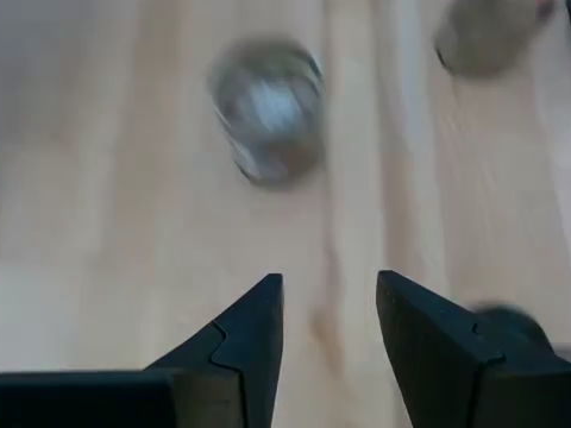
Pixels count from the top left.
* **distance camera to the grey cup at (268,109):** 25.1 cm
